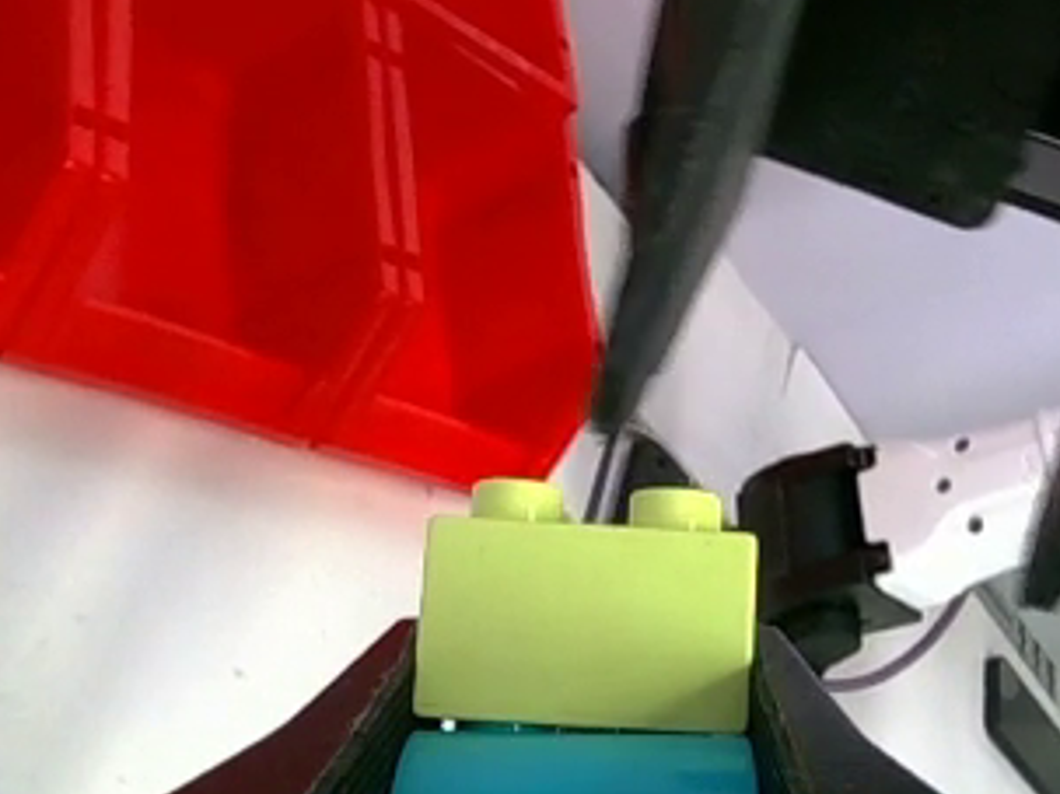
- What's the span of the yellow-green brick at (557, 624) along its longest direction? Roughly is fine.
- ~3 cm.
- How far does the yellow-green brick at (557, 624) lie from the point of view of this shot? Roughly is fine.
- ~12 cm.
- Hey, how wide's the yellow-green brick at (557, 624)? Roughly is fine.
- ~2 cm.
